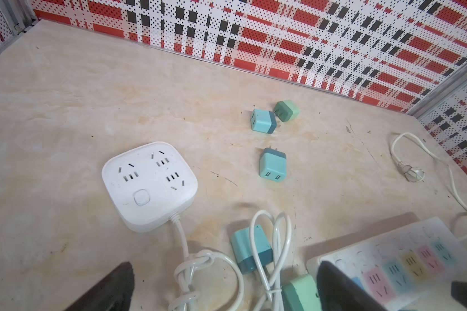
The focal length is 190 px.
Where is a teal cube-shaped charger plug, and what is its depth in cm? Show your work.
Location: (272, 164)
Opposite edges: (269, 179), (277, 150)
Apparent size = √((277 - 269)² + (179 - 150)²) = 30 px
Physical size ≈ 4.9 cm
Depth = focal length · physical size / apparent size = 190 · 4.9 / 30 = 31.0 cm
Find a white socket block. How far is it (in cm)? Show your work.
Location: (149, 177)
Opposite edges: (133, 149), (169, 218)
Apparent size = √((169 - 133)² + (218 - 149)²) = 78 px
Physical size ≈ 9.9 cm
Depth = focal length · physical size / apparent size = 190 · 9.9 / 78 = 24.1 cm
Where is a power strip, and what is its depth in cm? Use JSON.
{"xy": [399, 262], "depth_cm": 26.8}
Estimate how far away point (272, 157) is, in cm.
32.2
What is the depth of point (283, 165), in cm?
32.1
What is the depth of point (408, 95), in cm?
66.6
